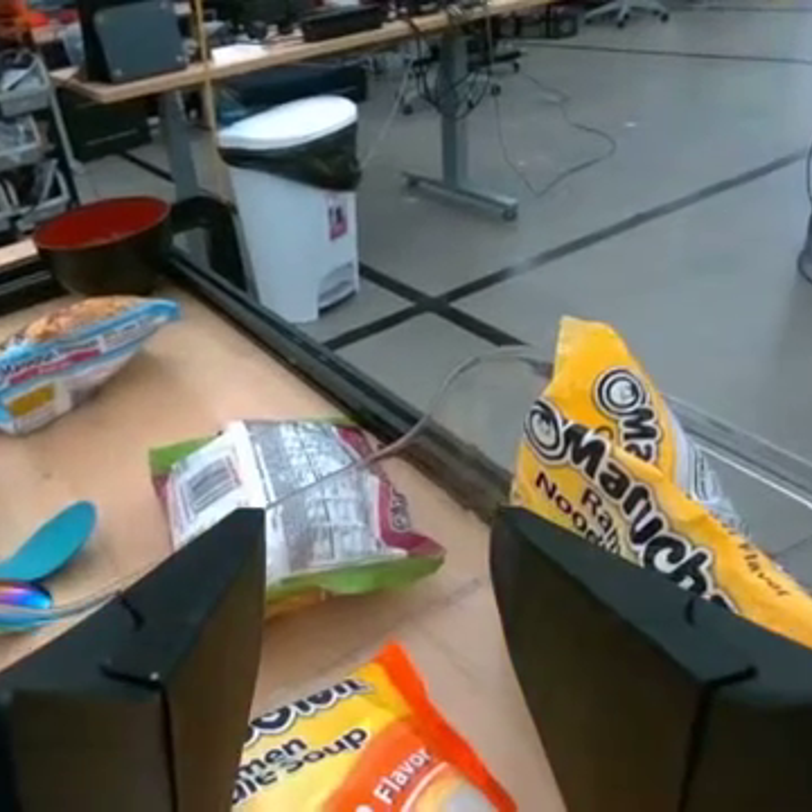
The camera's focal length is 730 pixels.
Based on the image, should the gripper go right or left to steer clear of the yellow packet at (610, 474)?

left

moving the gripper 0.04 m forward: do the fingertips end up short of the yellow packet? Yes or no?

yes

